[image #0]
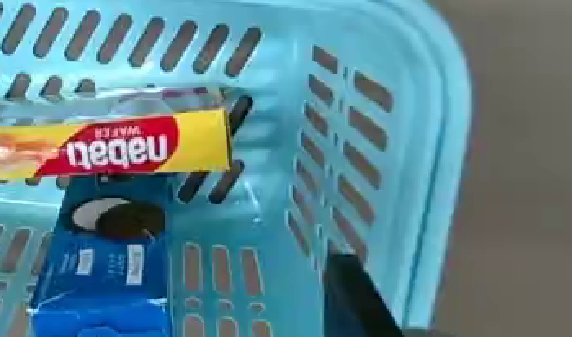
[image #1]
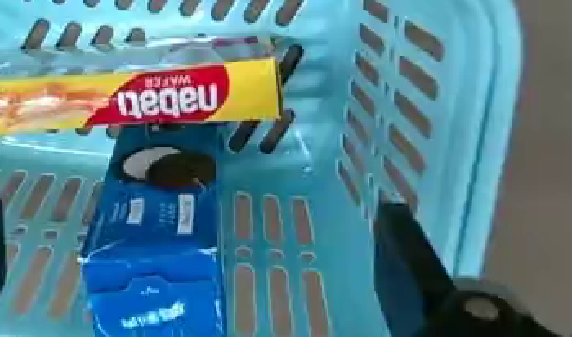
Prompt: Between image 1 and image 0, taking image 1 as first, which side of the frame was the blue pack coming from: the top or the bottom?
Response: the top

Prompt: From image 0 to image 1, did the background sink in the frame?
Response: no

